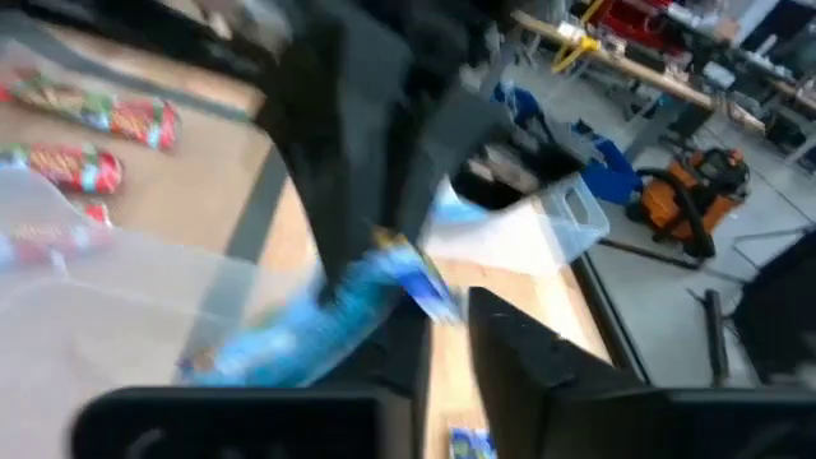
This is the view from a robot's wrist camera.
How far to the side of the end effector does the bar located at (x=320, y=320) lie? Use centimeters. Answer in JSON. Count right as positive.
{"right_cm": -3.3}
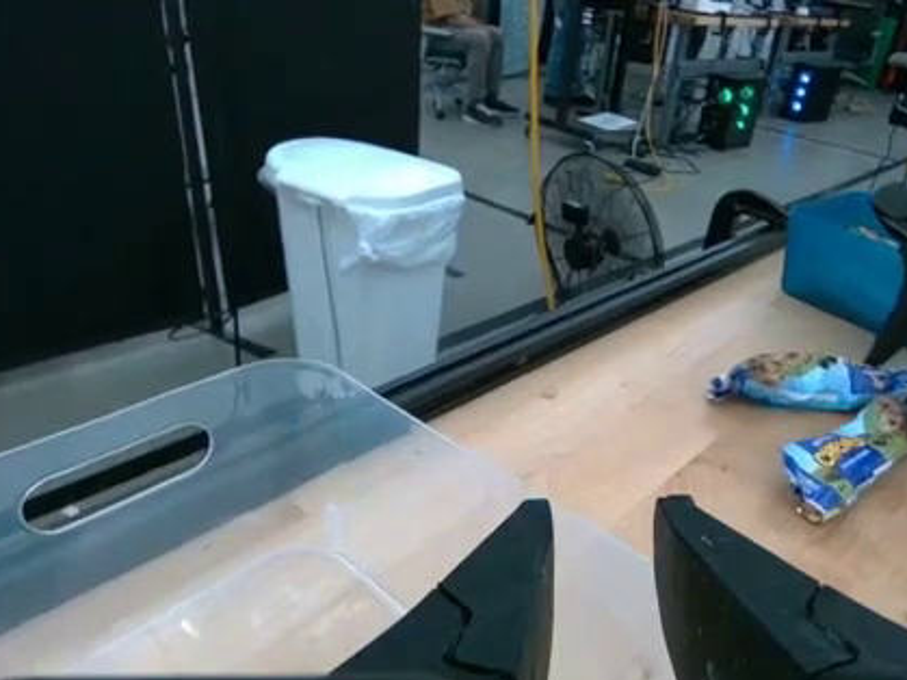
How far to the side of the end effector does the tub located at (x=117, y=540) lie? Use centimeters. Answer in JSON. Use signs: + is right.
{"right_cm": -15.7}
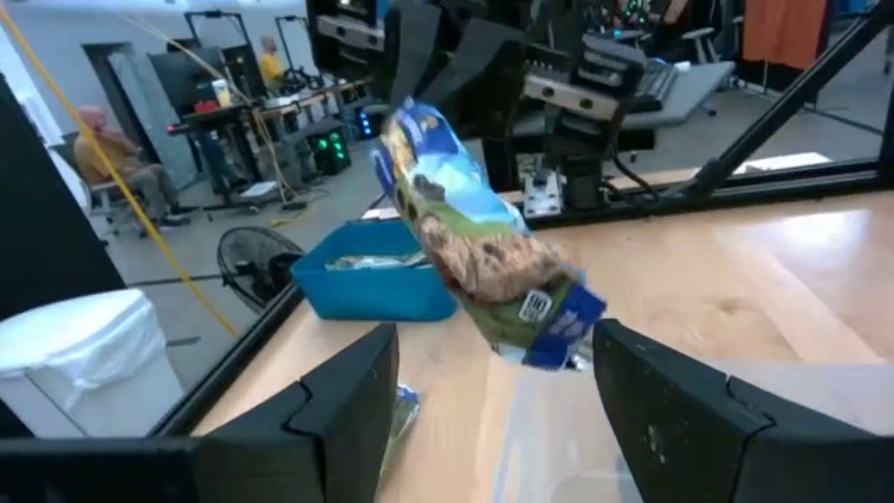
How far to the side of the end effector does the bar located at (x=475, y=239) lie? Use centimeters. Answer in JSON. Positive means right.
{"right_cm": -0.3}
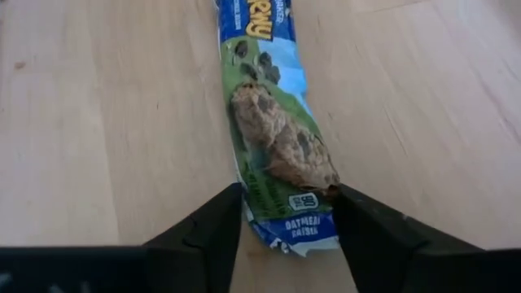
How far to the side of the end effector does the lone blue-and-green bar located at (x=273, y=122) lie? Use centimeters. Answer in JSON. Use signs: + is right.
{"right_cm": -0.6}
